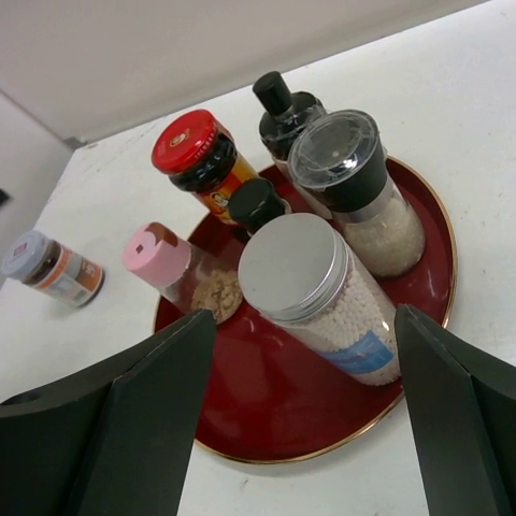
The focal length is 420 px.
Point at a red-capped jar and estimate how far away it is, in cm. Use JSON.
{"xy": [195, 153], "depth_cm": 33.8}
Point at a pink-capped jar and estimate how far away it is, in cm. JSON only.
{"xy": [195, 280], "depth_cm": 37.5}
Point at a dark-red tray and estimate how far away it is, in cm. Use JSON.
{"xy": [278, 405], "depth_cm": 34.4}
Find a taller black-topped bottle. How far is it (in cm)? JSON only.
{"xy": [290, 112], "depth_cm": 33.0}
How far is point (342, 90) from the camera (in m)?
0.518
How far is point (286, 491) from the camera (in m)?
0.312
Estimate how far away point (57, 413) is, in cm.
6.2
